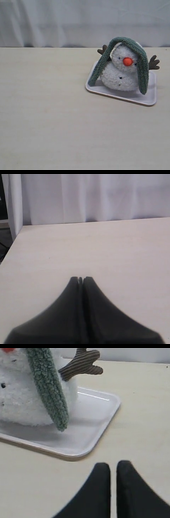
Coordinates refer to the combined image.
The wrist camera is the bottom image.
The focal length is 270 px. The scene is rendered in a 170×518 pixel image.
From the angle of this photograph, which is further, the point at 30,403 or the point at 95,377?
the point at 95,377

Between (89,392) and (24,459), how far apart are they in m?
0.21

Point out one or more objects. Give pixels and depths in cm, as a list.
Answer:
- snowman (10, 392): 38.2 cm

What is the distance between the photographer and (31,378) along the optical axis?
37.7 cm

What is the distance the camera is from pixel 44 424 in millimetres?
427

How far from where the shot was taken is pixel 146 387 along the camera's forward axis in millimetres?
570

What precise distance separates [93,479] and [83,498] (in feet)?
0.04

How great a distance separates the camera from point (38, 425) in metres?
0.43

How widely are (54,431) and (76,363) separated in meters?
0.12

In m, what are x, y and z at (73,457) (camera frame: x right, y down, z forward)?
(-0.016, 0.035, 0.392)

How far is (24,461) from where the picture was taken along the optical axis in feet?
1.28

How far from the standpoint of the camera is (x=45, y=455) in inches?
15.66

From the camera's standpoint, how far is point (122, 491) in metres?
0.09

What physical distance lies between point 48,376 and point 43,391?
0.02m

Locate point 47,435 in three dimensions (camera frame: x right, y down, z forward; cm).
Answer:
(-5.9, 0.3, 43.3)

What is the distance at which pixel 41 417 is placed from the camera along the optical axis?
0.41m

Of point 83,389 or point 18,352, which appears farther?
point 83,389

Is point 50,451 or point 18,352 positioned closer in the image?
point 18,352
